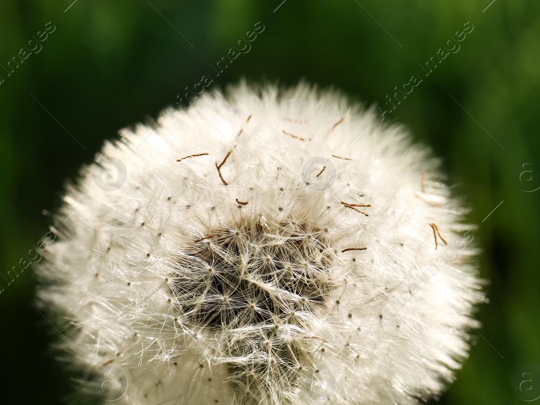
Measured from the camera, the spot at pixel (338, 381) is 0.070m away.
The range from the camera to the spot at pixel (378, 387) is 0.072m.
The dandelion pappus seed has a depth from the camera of 0.070m.
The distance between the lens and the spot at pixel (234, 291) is 0.071m.
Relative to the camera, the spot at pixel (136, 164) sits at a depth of 0.077m.
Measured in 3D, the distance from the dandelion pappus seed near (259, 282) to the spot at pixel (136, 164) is 0.019m.
